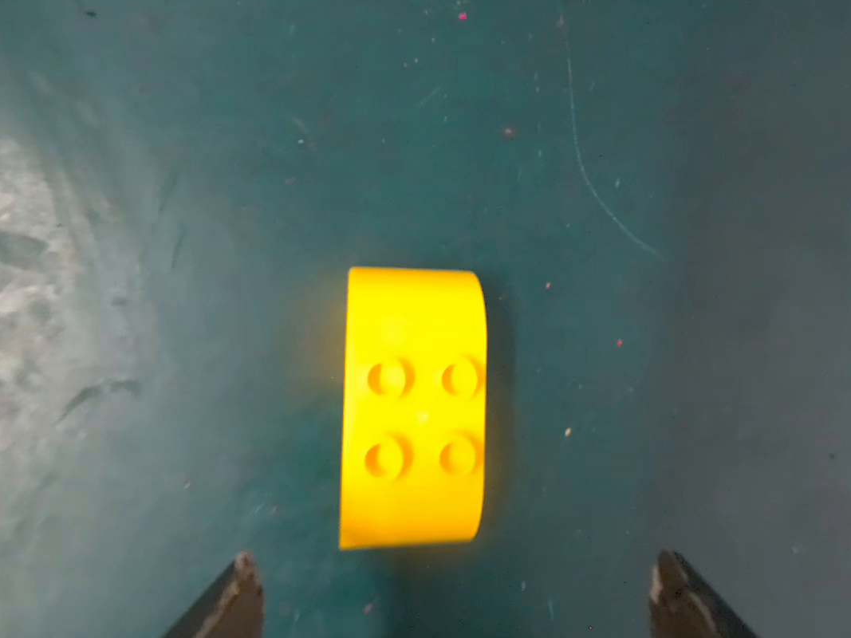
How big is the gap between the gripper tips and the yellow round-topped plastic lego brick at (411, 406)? Around 3.5 centimeters
